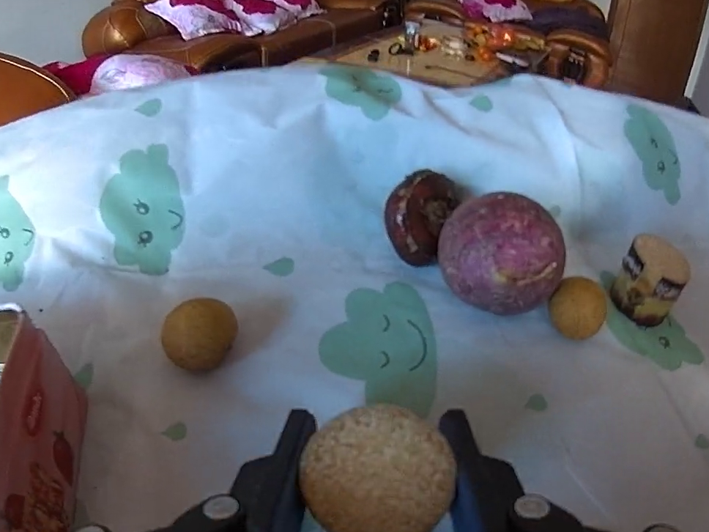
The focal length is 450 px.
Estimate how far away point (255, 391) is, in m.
0.15
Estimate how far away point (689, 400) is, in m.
0.15
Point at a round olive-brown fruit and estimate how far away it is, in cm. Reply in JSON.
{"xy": [198, 330], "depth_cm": 14.6}
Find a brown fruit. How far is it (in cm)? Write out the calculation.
Location: (418, 207)
Edge pixels: (400, 257), (435, 172)
Apparent span = √((435 - 400)² + (257 - 172)²) = 92 px
Physical span ≈ 4.0 cm
Distance from the camera = focal length × physical span / apparent span = 450 × 4.0 / 92 = 19.6 cm
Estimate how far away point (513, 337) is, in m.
0.17
